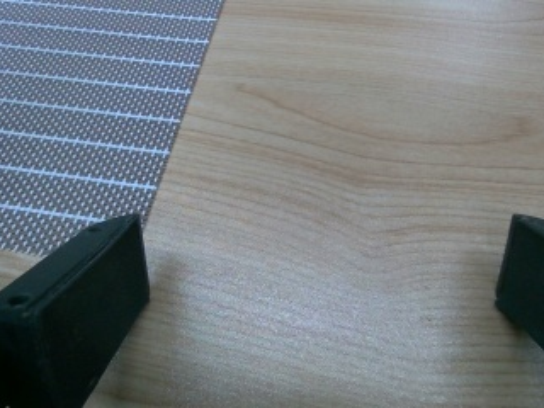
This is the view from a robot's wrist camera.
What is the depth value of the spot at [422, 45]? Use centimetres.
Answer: 13.7 cm.
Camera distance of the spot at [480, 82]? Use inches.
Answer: 5.0 in.
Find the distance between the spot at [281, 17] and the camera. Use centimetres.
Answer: 14.6 cm.
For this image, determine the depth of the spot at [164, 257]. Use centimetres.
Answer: 10.3 cm.
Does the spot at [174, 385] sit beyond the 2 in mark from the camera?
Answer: Yes.
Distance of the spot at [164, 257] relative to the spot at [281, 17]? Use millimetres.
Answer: 104 mm.
